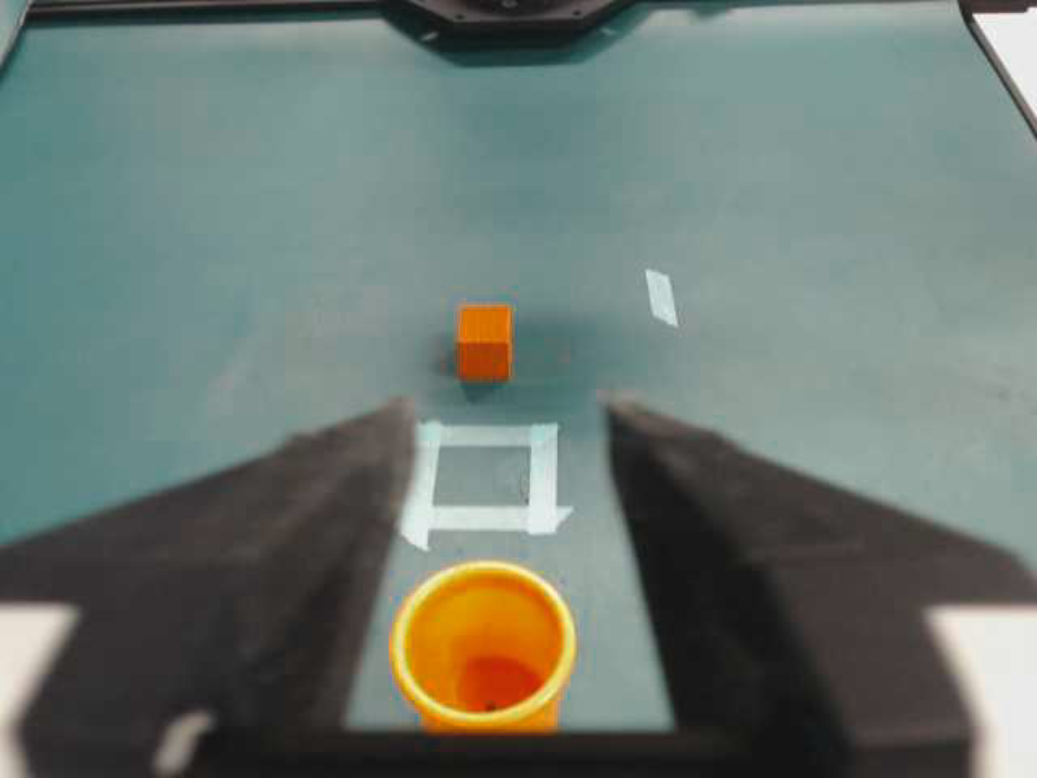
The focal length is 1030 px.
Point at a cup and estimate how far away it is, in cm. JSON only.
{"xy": [482, 668], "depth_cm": 37.8}
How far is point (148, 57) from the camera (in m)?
0.736
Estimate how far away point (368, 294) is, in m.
0.539
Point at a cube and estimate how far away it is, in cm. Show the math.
Position in the image: (485, 341)
Endpoints: (485, 305), (485, 383)
Size in the image = 383 - 305 = 78 px
True size ≈ 3.7 cm
Depth = focal length * true size / size in the image = 1030 * 3.7 / 78 = 48.9 cm
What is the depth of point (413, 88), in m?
0.690
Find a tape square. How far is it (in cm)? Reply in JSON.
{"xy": [482, 482], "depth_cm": 44.9}
